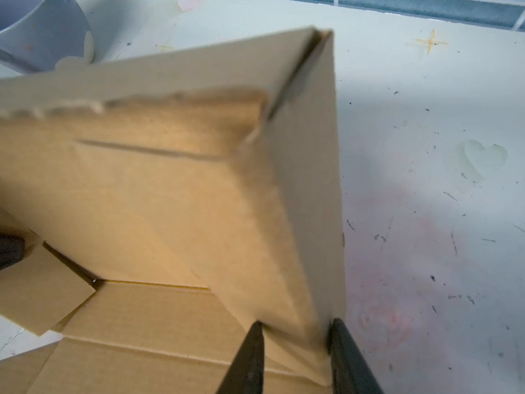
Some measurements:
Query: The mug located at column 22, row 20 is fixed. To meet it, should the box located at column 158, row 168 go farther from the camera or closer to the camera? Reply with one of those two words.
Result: farther
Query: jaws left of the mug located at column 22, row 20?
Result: No
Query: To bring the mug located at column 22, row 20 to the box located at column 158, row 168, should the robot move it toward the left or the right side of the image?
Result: right
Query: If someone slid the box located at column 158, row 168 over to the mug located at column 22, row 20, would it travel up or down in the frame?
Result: up
